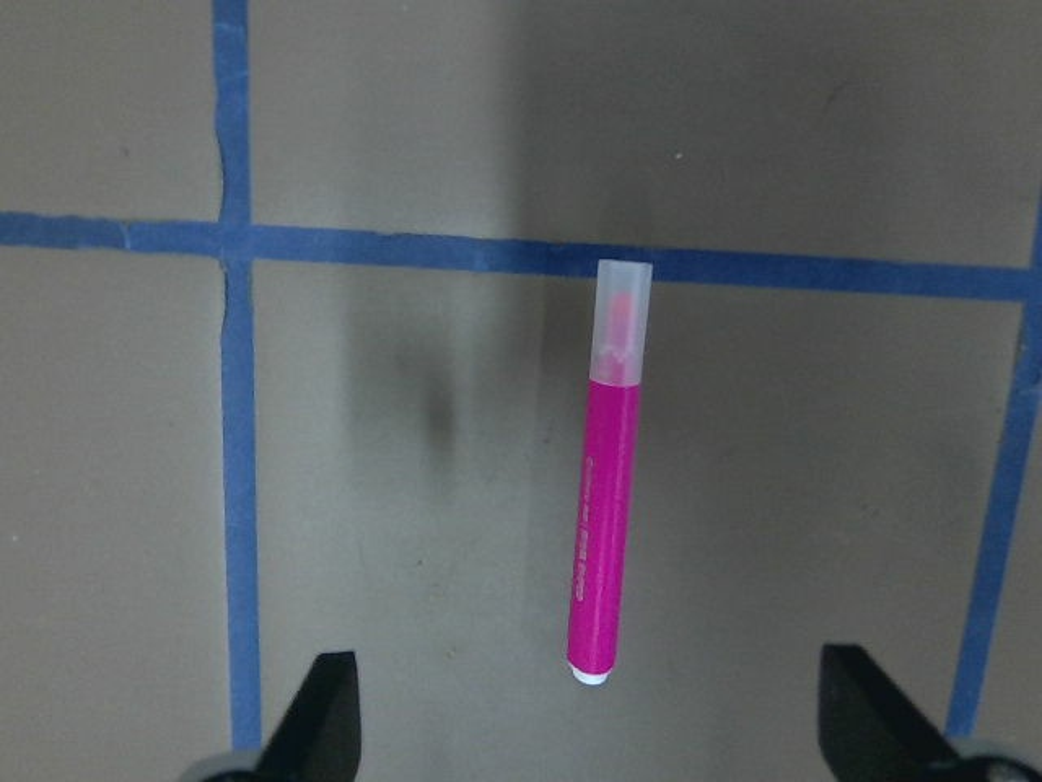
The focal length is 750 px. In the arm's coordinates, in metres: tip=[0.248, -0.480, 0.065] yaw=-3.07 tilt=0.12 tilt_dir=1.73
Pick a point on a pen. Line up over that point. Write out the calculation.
Pen: at (603, 523)
Where the gripper would land: (563, 531)
Offset right in the image ~ 0.011 m
Offset up in the image ~ 0.007 m
Image right, in the arm's axes = (cos(yaw), sin(yaw)) = (cos(-3.07), sin(-3.07)) = (-0.997, -0.072)
Image up, in the arm's axes = (-sin(yaw), cos(yaw)) = (0.072, -0.997)
Move = offset right * image right + offset up * image up = 0.011 * (-0.997, -0.072) + 0.007 * (0.072, -0.997) = (-0.010, -0.008) m
Target = tip + move = (0.248, -0.480) + (-0.010, -0.008) = (0.238, -0.488) m
Length of the move = sqrt((-0.010)**2 + (-0.008)**2) = 0.013 m
Lined up before the move (within 0.02 m)? 0.013 < 0.02, so yes
